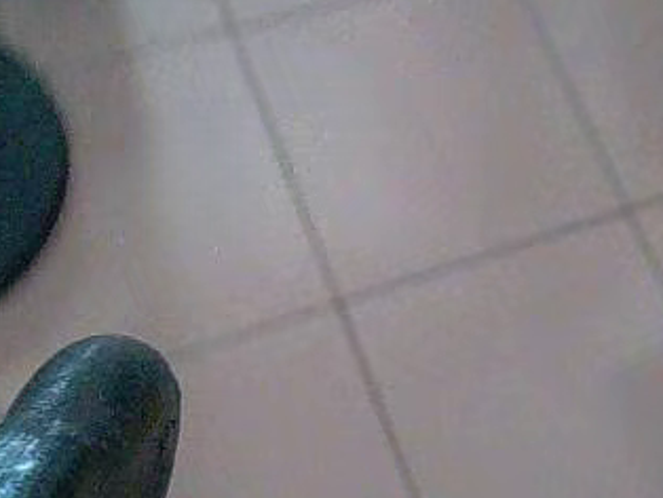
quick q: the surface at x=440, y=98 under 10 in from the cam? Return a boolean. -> false
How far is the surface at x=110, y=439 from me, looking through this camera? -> around 79 mm
